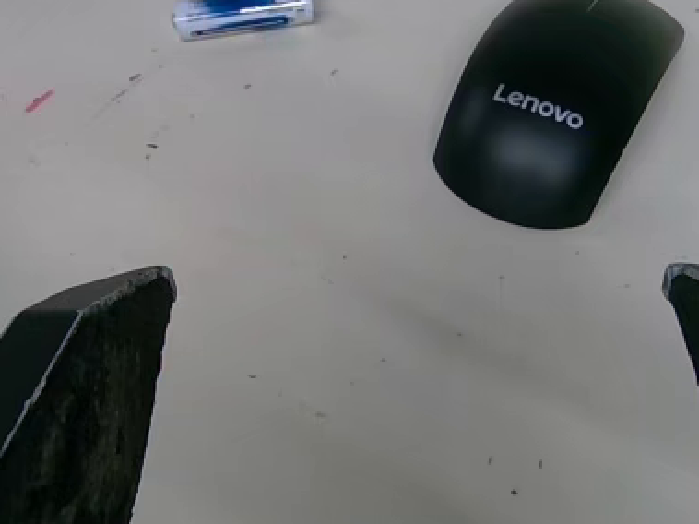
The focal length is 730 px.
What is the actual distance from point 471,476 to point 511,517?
12 millimetres

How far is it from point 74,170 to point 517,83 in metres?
0.13

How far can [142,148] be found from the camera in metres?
0.22

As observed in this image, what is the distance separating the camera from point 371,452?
0.16 meters

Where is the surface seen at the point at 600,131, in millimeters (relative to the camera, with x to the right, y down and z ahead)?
(67, -35, 194)

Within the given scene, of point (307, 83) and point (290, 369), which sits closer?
point (290, 369)

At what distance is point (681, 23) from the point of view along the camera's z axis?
24.5 cm

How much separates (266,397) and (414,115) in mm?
104

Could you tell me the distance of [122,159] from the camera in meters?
0.22

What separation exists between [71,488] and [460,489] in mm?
104

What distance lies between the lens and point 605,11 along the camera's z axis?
0.22 m

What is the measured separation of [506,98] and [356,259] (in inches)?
2.38

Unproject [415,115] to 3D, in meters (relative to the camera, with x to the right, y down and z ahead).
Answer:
(0.020, -0.046, 0.227)

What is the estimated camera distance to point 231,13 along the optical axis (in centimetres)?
24.4

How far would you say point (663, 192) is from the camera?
206 mm

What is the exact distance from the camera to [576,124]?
19.4cm

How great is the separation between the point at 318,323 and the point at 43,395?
12.1 cm

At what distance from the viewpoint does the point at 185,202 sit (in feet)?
0.68

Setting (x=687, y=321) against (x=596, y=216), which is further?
(x=596, y=216)

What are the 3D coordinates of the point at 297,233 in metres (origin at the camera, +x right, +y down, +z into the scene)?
(-0.014, -0.008, 0.200)

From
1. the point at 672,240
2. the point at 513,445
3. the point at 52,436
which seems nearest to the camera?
the point at 52,436

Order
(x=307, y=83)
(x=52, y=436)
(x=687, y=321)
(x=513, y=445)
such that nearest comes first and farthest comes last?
1. (x=52, y=436)
2. (x=687, y=321)
3. (x=513, y=445)
4. (x=307, y=83)

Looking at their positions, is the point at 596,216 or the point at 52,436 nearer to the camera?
the point at 52,436
